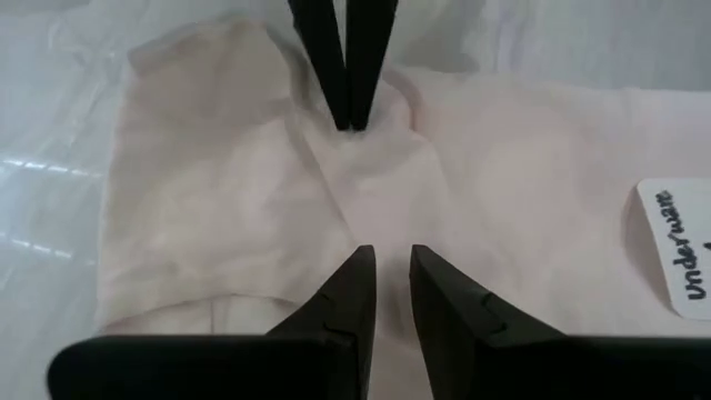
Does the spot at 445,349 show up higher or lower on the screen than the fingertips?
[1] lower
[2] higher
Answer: [1] lower
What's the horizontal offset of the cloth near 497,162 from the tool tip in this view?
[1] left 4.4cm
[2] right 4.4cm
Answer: [2] right 4.4cm
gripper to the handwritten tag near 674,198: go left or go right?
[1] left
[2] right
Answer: [2] right
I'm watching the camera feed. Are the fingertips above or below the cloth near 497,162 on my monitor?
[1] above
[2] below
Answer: [2] below
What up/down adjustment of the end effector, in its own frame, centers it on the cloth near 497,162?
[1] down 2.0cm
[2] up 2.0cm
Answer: [2] up 2.0cm
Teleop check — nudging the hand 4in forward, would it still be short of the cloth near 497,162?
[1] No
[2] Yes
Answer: [1] No
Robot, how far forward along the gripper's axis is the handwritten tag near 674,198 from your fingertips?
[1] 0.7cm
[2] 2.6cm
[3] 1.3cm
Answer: [2] 2.6cm
